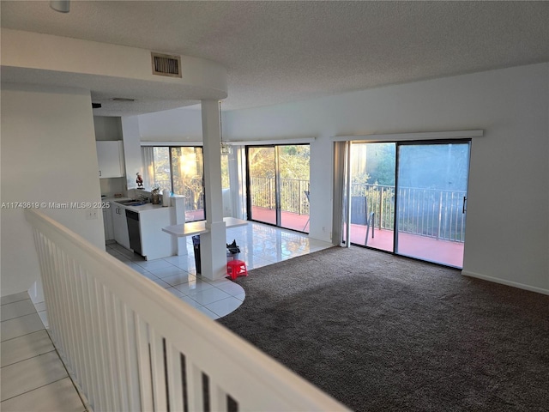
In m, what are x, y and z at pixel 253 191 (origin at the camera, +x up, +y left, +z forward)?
(0.36, 0.53, 9.16)

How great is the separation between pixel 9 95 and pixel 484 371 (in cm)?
489

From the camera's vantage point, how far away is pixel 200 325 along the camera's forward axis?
0.87 m

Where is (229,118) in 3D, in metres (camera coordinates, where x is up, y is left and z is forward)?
(2.19, 1.12, 9.00)

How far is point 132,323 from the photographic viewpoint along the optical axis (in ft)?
4.24

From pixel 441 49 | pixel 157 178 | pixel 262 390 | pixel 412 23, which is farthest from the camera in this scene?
pixel 157 178

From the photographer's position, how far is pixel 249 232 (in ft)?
26.3

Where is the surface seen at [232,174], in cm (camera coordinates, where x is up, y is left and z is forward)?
(80, 109, 924)

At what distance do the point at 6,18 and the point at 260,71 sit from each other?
2.48m

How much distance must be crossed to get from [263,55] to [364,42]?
3.21 ft

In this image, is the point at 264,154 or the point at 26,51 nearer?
the point at 26,51

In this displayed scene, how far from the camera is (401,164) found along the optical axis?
581 centimetres

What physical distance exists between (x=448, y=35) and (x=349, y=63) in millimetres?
1143

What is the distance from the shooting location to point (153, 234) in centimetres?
600

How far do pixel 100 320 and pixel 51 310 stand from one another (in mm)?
1284

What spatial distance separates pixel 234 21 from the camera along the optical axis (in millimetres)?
2650

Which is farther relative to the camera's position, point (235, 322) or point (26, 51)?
point (235, 322)

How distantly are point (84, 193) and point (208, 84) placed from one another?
1.81 metres

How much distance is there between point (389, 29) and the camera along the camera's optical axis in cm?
287

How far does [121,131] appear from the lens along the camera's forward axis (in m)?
7.09

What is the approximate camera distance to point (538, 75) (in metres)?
4.22

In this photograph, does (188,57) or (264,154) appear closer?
(188,57)

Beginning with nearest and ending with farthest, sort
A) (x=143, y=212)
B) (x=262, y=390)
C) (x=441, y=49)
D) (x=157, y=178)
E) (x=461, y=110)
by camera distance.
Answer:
(x=262, y=390)
(x=441, y=49)
(x=461, y=110)
(x=143, y=212)
(x=157, y=178)
